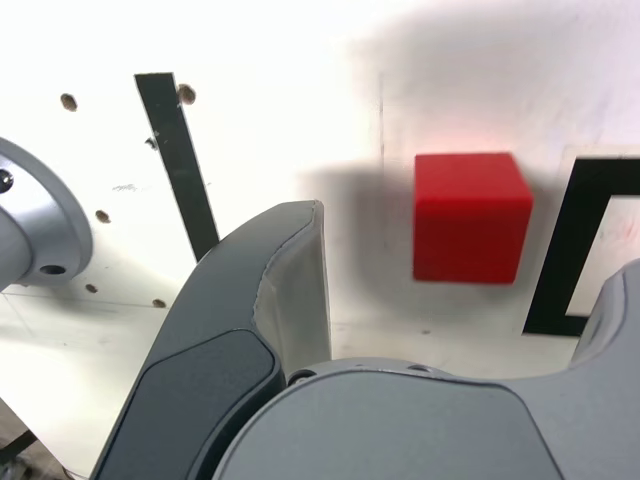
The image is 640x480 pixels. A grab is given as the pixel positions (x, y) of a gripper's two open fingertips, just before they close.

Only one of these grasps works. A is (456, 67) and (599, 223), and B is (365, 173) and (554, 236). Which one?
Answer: B

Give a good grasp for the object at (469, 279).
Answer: [[386, 209], [537, 206]]

